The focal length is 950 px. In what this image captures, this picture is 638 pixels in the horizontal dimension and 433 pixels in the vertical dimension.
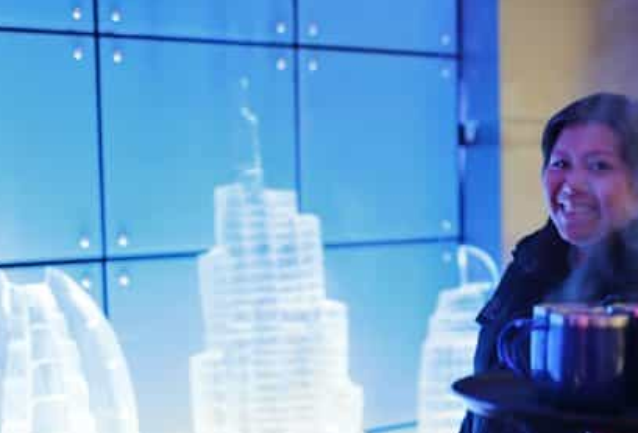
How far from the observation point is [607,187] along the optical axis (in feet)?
4.82

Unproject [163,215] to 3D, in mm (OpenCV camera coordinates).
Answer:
(-490, -1, 3025)

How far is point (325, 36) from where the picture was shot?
10.8 feet

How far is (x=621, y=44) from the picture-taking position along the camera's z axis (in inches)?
145

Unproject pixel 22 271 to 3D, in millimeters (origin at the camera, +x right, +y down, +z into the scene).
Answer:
(-862, 163, 2823)

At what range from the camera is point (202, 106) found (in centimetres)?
309

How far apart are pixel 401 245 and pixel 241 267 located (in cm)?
83

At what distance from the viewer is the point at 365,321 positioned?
337 cm

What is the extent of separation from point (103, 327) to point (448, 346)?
1132 mm

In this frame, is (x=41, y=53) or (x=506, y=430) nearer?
(x=506, y=430)

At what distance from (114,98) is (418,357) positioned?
1.43 metres

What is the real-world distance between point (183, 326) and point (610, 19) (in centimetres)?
202

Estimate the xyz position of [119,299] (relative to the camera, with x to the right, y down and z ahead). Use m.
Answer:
(-0.61, 0.26, 2.96)

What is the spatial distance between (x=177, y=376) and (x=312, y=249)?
0.61 m

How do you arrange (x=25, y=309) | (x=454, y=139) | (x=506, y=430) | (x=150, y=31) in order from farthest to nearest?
(x=454, y=139) → (x=150, y=31) → (x=25, y=309) → (x=506, y=430)

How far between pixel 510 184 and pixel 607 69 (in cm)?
67

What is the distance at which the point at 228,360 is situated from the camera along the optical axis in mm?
2809

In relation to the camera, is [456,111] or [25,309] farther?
[456,111]

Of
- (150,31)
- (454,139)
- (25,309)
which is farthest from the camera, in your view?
(454,139)

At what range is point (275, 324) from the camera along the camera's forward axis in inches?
112

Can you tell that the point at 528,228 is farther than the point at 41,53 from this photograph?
Yes

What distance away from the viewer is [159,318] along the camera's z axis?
3.02 m

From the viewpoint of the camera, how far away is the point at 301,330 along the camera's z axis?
2860 millimetres
